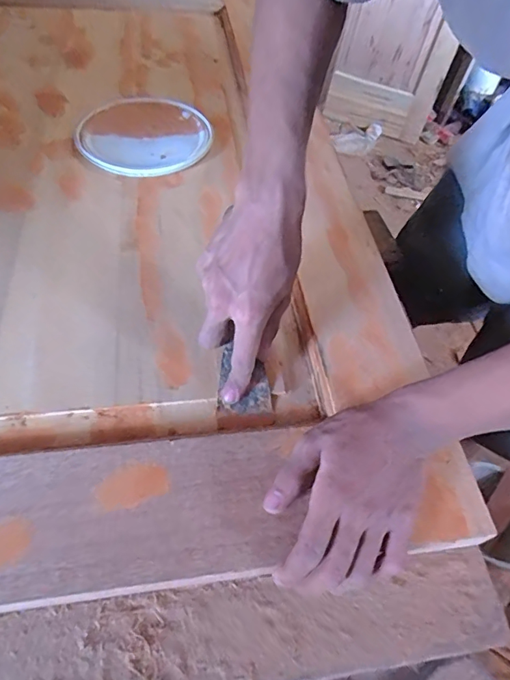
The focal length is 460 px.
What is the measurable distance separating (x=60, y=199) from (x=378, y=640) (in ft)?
1.798

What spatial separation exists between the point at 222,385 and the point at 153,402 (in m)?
0.060

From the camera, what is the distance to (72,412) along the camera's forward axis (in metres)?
0.379

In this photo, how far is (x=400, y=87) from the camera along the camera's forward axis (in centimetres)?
227.4

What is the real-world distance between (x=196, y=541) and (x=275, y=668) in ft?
0.324

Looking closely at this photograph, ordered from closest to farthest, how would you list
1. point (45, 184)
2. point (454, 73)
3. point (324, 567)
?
point (324, 567) → point (45, 184) → point (454, 73)

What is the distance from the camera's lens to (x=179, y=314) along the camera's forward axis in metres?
0.441

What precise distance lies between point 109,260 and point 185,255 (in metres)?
0.079

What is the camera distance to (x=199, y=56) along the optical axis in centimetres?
78.8

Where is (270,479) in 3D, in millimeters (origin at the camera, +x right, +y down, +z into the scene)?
(12, 106, 347)

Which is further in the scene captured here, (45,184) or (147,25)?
(147,25)

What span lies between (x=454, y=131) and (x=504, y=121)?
2295 millimetres

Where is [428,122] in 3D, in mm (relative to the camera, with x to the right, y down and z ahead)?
(918, -1152, 2412)

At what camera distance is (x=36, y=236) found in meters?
0.499

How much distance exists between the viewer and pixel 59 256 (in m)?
0.487

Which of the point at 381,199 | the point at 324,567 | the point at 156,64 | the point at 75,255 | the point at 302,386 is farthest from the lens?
the point at 381,199

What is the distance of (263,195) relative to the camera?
1.130 ft

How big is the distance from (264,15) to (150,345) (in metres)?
0.285

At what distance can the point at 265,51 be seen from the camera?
13.75 inches

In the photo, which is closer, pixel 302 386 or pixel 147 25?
pixel 302 386

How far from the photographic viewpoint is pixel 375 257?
1.654ft

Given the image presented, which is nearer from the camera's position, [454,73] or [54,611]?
[54,611]

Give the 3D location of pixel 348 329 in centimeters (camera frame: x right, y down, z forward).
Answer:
(9.0, -1.0, 43.9)
